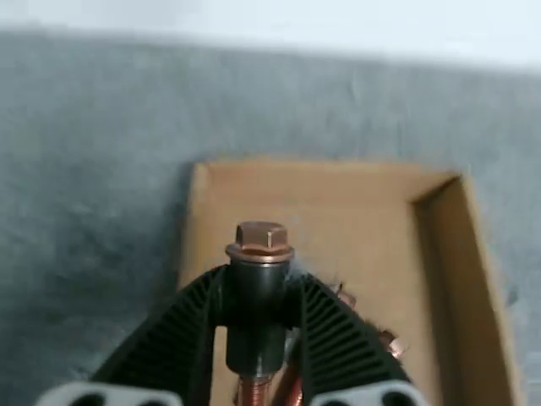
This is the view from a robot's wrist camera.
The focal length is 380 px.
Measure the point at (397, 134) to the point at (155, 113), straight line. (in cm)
18.5 cm
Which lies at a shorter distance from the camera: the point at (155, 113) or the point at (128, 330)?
the point at (128, 330)
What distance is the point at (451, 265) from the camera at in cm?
22.3 cm
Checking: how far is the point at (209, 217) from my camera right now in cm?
24.7 cm
